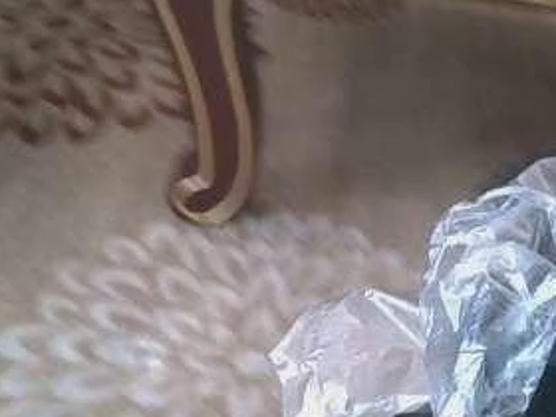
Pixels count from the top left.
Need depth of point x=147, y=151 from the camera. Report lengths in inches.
39.0 in

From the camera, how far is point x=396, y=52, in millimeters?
1229 mm

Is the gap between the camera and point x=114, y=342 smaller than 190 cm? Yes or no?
Yes

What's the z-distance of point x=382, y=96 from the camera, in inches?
44.4 in

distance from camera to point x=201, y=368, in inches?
29.0 in

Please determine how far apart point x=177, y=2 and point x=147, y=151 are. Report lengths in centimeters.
29.2 cm

